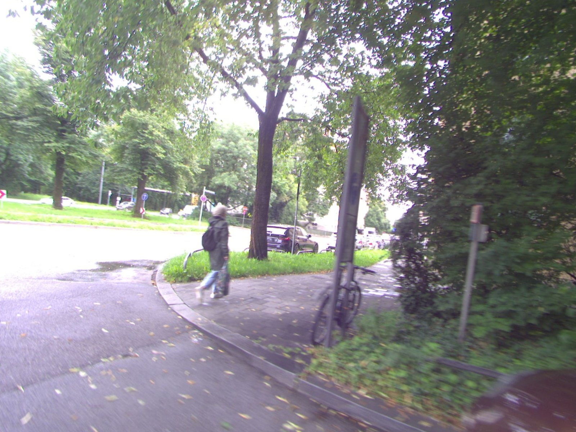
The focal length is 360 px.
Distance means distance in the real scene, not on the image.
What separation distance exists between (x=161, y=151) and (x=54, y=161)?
32.1ft

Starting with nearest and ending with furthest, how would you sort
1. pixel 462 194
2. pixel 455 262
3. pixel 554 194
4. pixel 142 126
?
pixel 554 194 → pixel 462 194 → pixel 455 262 → pixel 142 126

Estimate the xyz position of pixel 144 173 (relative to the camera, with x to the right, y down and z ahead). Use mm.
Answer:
(-12442, -3522, 30597)

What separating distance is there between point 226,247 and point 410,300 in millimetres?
3062

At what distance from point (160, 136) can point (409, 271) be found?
87.9 ft

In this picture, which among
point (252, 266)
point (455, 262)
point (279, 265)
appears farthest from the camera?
point (279, 265)

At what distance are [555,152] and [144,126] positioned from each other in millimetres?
31075

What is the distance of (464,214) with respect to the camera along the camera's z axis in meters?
4.95

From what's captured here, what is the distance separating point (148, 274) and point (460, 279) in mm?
6442

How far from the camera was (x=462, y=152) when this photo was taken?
528 cm

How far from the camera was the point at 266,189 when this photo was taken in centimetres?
1070

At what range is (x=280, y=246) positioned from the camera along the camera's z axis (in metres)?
15.4

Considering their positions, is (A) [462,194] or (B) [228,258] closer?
(A) [462,194]

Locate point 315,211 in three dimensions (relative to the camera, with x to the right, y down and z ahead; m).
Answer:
(5.04, -0.82, 65.82)

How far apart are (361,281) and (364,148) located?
180 centimetres

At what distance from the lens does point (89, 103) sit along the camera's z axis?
535cm

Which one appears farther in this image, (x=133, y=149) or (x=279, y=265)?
(x=133, y=149)

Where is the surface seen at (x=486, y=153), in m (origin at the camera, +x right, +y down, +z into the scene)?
(2.99, -0.90, 5.44)

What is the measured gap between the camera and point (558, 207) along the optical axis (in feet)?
15.1

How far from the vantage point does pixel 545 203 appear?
410cm

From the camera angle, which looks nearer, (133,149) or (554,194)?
(554,194)

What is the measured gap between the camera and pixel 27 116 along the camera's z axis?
30.0 meters

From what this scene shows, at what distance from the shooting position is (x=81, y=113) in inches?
236
